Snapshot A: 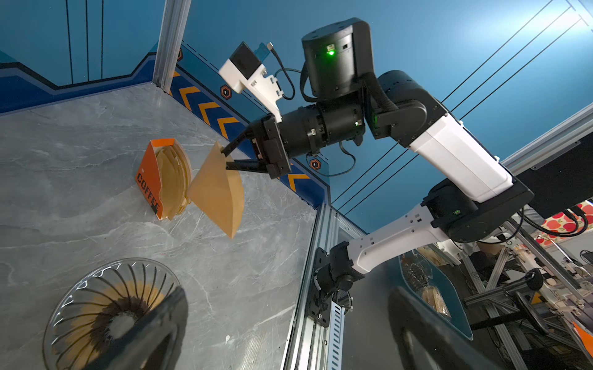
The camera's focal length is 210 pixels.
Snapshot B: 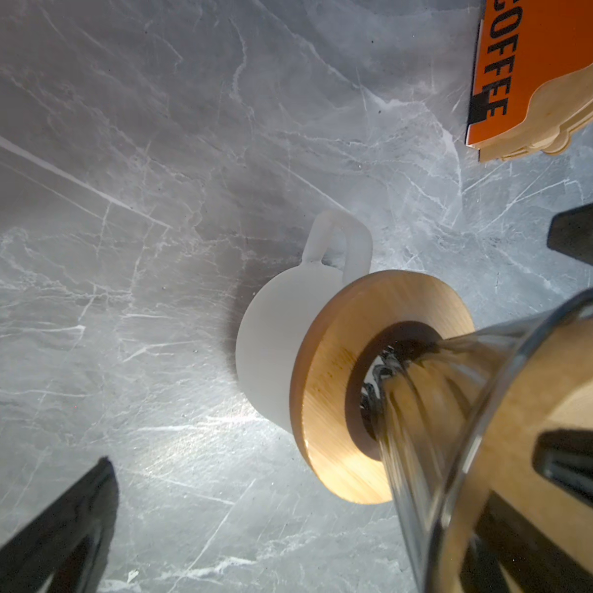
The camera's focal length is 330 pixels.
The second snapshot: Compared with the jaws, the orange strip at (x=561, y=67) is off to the right.
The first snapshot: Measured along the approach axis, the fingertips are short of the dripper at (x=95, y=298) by 0.09 m.
